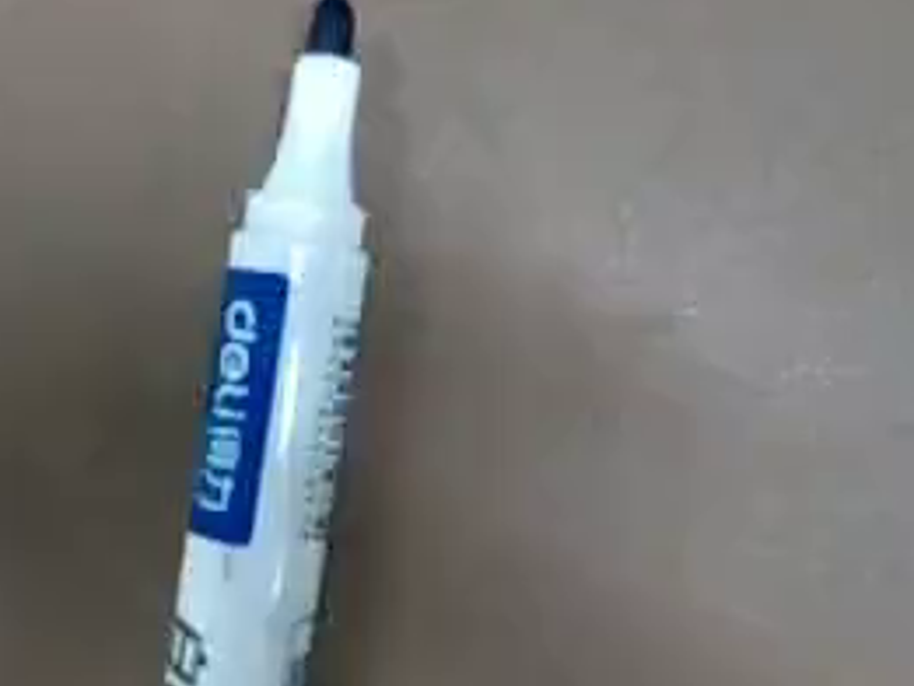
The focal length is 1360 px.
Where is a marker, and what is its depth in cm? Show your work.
Pixel: (278, 379)
Opposite edges: (175, 610), (314, 631)
Apparent size = √((314 − 175)² + (631 − 610)²) = 141 px
True size ≈ 1.5 cm
Distance = focal length × true size / apparent size = 1360 × 1.5 / 141 = 14.5 cm
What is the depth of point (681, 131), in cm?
14.6
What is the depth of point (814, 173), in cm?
14.6
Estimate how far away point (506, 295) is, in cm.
14.9
